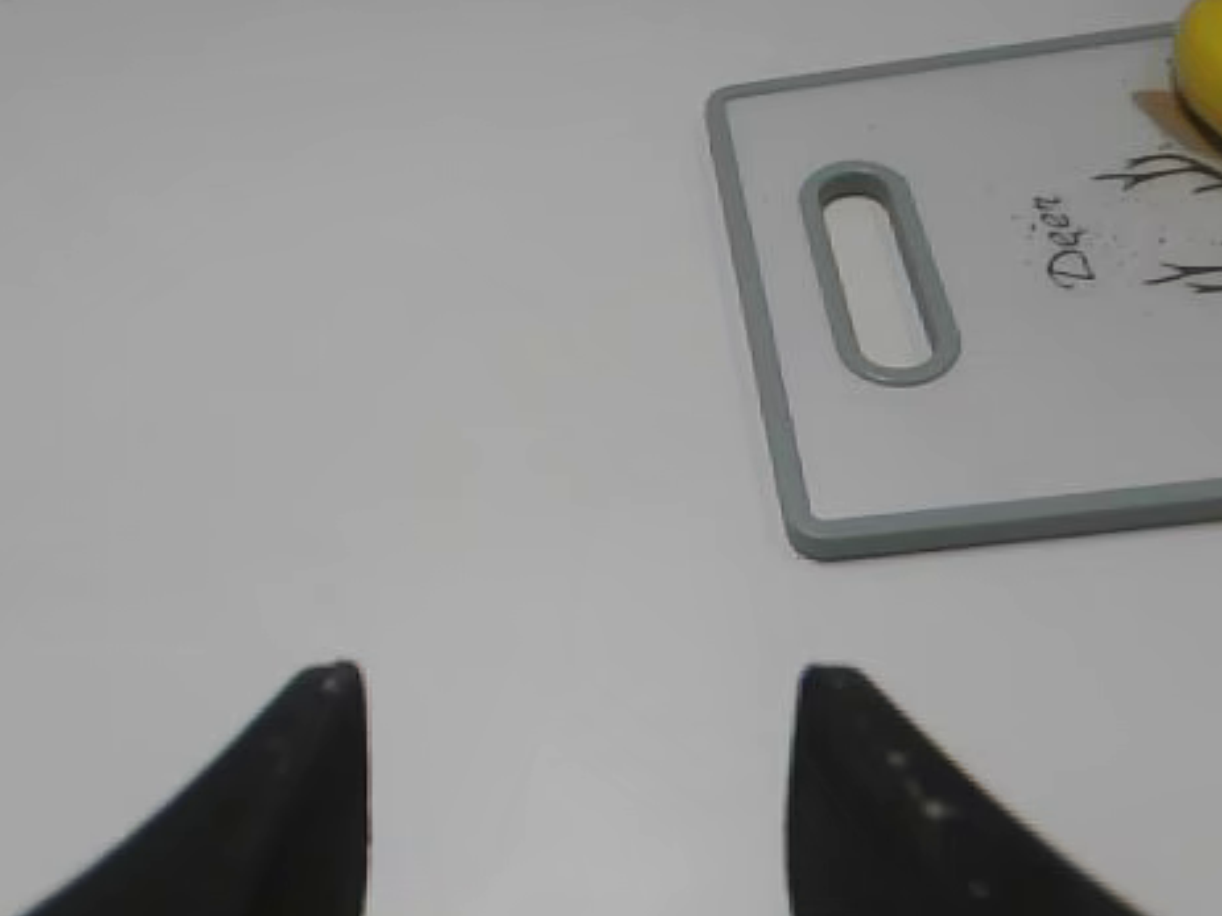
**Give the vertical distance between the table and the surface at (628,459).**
0 millimeters

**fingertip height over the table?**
222 millimeters

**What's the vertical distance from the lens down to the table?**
335 millimeters

